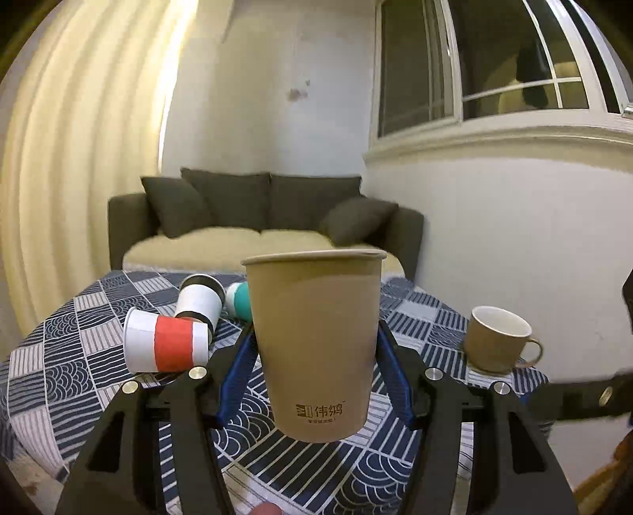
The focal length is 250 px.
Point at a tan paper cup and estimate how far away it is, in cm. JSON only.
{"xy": [316, 337], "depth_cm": 8.5}
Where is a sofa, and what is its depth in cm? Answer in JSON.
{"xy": [260, 218], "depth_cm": 133.3}
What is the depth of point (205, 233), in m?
1.023
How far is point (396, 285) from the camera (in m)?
0.584
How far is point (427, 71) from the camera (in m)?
0.820
